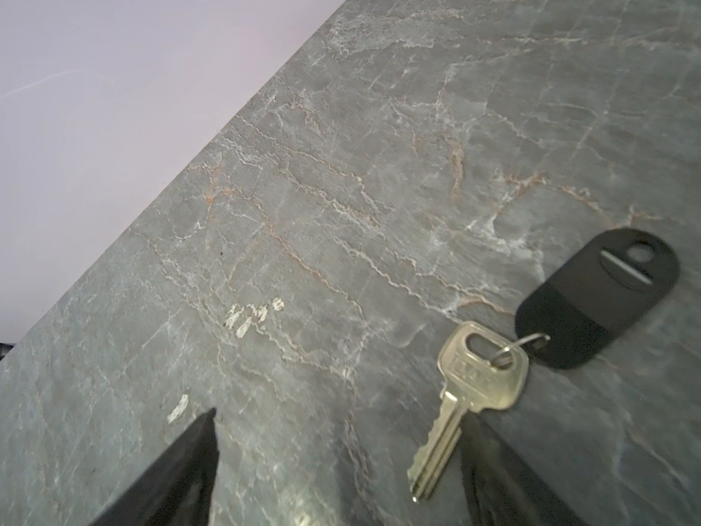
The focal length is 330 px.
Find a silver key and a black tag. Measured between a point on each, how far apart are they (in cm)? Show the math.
Silver key: at (479, 373), depth ≈ 10.4 cm
Black tag: at (597, 297), depth ≈ 9.7 cm
Offset in the image plane ≈ 3.9 cm
Depth offset = 10.4 - 9.7 = 0.7 cm
Total distance = √(offset in the image plane² + depth offset²) = √(3.9² + 0.7²) = 4.0 cm
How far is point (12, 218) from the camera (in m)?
0.288
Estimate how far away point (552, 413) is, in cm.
9.2
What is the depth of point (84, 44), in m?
0.248
